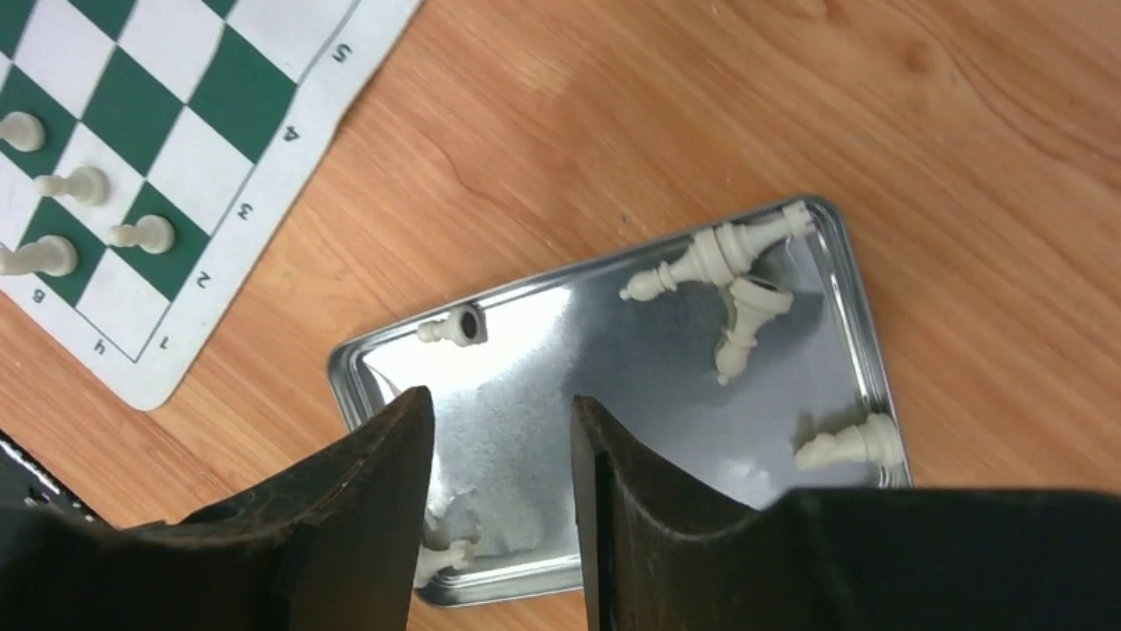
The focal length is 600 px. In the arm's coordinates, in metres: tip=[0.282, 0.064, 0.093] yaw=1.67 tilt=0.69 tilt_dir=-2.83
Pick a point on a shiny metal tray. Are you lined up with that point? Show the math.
Shiny metal tray: pixel (575, 342)
Where the gripper would land, going straight down: (544, 339)
Offset right in the image ≈ 0.011 m
Offset up in the image ≈ 0.000 m
Image right, in the arm's axes = (cos(yaw), sin(yaw)) = (cos(1.67), sin(1.67)) = (-0.099, 0.995)
Image up, in the arm's axes = (-sin(yaw), cos(yaw)) = (-0.995, -0.099)
Move = offset right · image right + offset up · image up = 0.011 · (-0.099, 0.995) + 0.000 · (-0.995, -0.099) = (-0.001, 0.011) m
Goal = tip + move = (0.282, 0.064) + (-0.001, 0.011) = (0.281, 0.075) m
Length of the move = √((-0.001)² + 0.011²) = 0.011 m
Lined up (within 0.02 m)? 0.011 < 0.02, so yes
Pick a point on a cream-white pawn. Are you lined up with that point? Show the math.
Cream-white pawn: pixel (148, 236)
Where the gripper would land, going straight down: (544, 339)
Offset right in the image ≈ -0.165 m
Offset up in the image ≈ 0.039 m
Image right, in the arm's axes = (cos(yaw), sin(yaw)) = (cos(1.67), sin(1.67)) = (-0.099, 0.995)
Image up, in the arm's axes = (-sin(yaw), cos(yaw)) = (-0.995, -0.099)
Move = offset right · image right + offset up · image up = -0.165 · (-0.099, 0.995) + 0.039 · (-0.995, -0.099) = (-0.022, -0.168) m
Goal = tip + move = (0.282, 0.064) + (-0.022, -0.168) = (0.260, -0.104) m
Length of the move = √((-0.022)² + (-0.168)²) = 0.169 m
Lined up (within 0.02 m)? 0.169 ≥ 0.02, so no
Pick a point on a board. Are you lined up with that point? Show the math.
Board: pixel (190, 94)
Where the gripper would land, going straight down: (544, 339)
Offset right in the image ≈ -0.140 m
Offset up in the image ≈ 0.093 m
Image right, in the arm's axes = (cos(yaw), sin(yaw)) = (cos(1.67), sin(1.67)) = (-0.099, 0.995)
Image up, in the arm's axes = (-sin(yaw), cos(yaw)) = (-0.995, -0.099)
Move = offset right · image right + offset up · image up = -0.140 · (-0.099, 0.995) + 0.093 · (-0.995, -0.099) = (-0.079, -0.149) m
Goal = tip + move = (0.282, 0.064) + (-0.079, -0.149) = (0.203, -0.085) m
Length of the move = √((-0.079)² + (-0.149)²) = 0.169 m
Lined up (within 0.02 m)? 0.169 ≥ 0.02, so no
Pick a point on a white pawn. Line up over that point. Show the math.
White pawn: pixel (46, 257)
Where the gripper would land, going straight down: (544, 339)
Offset right in the image ≈ -0.217 m
Offset up in the image ≈ 0.030 m
Image right, in the arm's axes = (cos(yaw), sin(yaw)) = (cos(1.67), sin(1.67)) = (-0.099, 0.995)
Image up, in the arm's axes = (-sin(yaw), cos(yaw)) = (-0.995, -0.099)
Move = offset right · image right + offset up · image up = -0.217 · (-0.099, 0.995) + 0.030 · (-0.995, -0.099) = (-0.008, -0.219) m
Goal = tip + move = (0.282, 0.064) + (-0.008, -0.219) = (0.274, -0.155) m
Length of the move = √((-0.008)² + (-0.219)²) = 0.219 m
Lined up before the move (within 0.02 m)? 0.219 ≥ 0.02, so no
